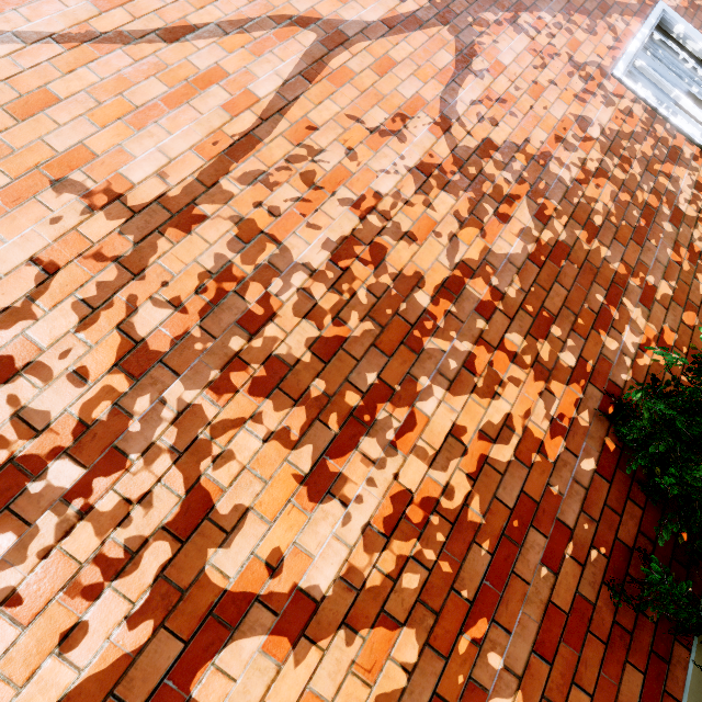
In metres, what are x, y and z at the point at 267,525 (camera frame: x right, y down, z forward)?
(-0.37, 0.77, 1.55)

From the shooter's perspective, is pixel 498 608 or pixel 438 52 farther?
pixel 438 52

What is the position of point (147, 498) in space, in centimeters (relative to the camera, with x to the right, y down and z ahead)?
(-85, 62, 147)

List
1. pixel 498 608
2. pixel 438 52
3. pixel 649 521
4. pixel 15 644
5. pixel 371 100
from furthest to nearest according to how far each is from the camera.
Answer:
pixel 438 52
pixel 371 100
pixel 649 521
pixel 498 608
pixel 15 644

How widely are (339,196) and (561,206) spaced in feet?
5.74

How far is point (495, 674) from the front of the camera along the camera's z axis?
1.62 meters

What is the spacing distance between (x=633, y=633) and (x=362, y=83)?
3.73 meters

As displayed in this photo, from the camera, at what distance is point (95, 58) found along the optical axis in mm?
2020

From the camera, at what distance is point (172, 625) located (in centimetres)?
137

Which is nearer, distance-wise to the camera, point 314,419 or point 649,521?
point 314,419

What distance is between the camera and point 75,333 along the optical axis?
1582mm

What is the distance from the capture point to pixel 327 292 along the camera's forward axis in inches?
77.3

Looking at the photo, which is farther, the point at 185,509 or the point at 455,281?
the point at 455,281

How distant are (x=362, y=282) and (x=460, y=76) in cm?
214

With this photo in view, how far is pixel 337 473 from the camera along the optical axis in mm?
1695

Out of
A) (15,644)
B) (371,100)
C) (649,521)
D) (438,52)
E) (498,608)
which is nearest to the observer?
(15,644)

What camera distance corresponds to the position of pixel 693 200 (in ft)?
10.4

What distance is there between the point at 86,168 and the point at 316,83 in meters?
1.55

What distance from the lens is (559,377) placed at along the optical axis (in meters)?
2.20

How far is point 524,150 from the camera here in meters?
2.76

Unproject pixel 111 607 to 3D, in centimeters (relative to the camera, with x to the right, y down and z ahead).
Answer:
(-92, 98, 134)

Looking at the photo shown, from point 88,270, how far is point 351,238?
1.36 meters

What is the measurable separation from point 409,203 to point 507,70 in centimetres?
186
